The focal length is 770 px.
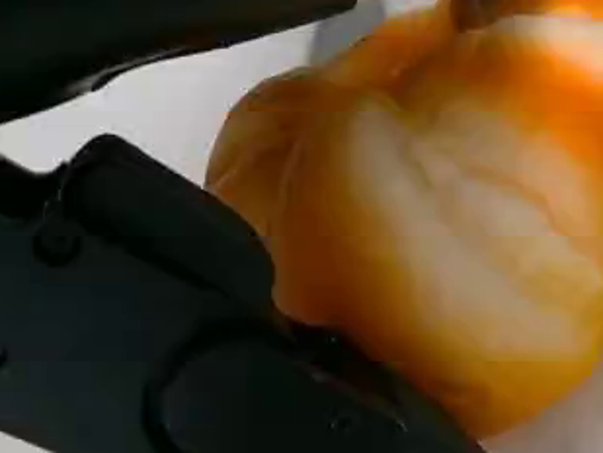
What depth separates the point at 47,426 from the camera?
0.282 feet

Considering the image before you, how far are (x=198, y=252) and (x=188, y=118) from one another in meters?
0.166

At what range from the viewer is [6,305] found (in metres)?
0.083

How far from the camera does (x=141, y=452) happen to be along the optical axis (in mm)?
89

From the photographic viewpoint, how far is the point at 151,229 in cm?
9.1

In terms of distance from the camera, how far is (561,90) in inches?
4.62

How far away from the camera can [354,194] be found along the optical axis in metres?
0.109

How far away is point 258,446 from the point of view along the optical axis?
0.092 meters

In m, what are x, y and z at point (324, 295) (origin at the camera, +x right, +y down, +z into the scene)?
(0.004, 0.010, 0.111)

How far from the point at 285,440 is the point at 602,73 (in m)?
0.074

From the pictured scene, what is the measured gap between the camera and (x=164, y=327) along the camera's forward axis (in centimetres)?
8.8

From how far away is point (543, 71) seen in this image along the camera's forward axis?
0.119 metres

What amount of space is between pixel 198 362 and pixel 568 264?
2.23 inches

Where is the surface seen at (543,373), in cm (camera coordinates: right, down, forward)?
(3.5, 2.1, 10.8)

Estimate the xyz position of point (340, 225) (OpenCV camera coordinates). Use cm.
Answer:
(0.6, 0.0, 10.9)
